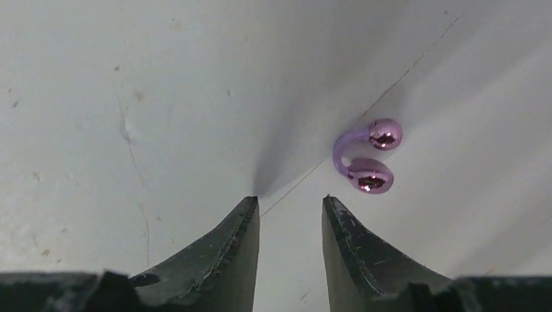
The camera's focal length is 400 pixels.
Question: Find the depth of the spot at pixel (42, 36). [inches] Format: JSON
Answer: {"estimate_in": 3.9}

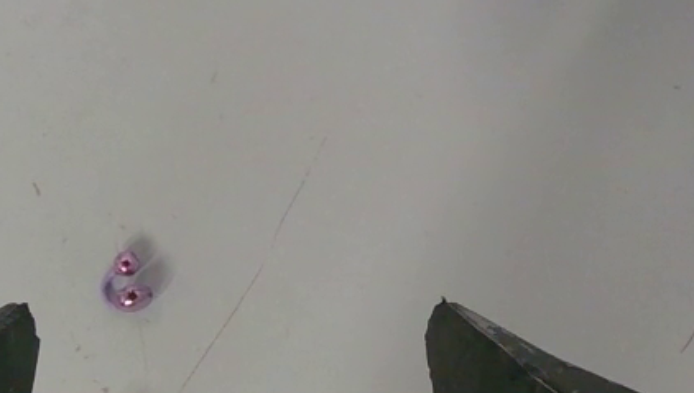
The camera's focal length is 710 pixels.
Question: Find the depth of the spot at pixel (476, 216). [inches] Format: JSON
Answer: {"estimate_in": 14.6}

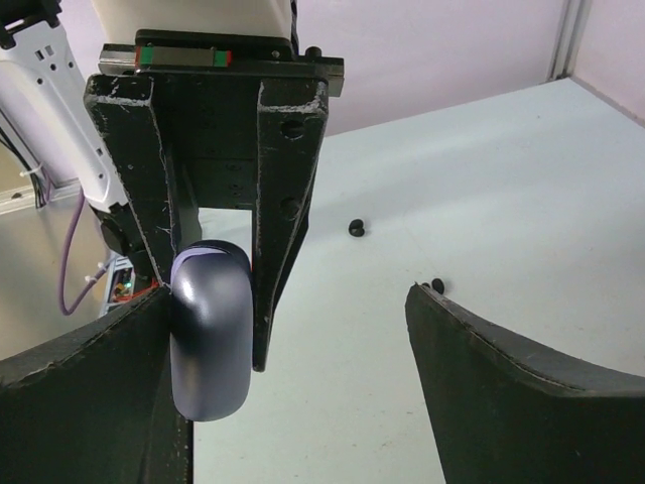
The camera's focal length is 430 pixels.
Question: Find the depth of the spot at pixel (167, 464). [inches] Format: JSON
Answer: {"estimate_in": 16.4}

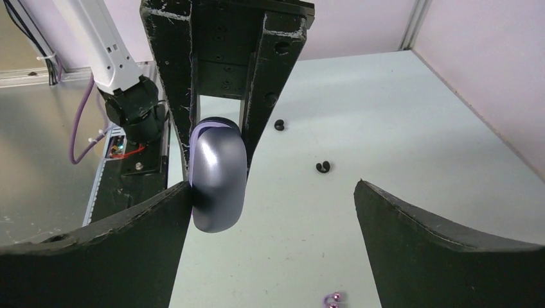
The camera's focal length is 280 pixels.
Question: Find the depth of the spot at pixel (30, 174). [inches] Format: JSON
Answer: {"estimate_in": 20.4}

